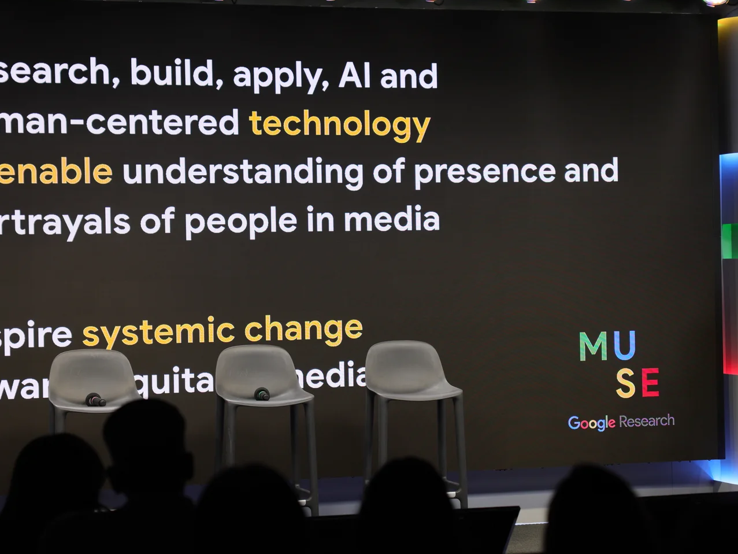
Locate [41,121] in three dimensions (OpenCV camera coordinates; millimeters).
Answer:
(-1680, -796, 11107)

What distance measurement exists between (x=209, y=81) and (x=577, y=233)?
227 centimetres

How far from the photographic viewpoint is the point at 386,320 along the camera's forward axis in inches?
462

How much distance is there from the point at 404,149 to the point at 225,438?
213 centimetres

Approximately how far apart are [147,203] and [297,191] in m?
0.83

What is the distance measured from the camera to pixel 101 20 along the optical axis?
11223mm

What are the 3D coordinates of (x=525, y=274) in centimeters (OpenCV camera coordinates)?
(87, -1, 1200)

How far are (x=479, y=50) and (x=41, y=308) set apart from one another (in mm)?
2868

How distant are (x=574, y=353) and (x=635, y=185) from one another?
1032 mm

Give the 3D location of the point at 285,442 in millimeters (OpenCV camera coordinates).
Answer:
(-446, 889, 11576)

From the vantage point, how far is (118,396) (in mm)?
10279

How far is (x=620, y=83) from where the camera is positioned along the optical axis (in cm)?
1226

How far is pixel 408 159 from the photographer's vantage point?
1183cm

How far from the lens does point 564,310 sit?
39.6ft

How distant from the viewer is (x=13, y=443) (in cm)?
1099

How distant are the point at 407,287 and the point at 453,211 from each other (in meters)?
0.50

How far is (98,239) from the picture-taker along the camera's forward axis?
1118 cm

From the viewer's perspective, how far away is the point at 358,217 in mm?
11711
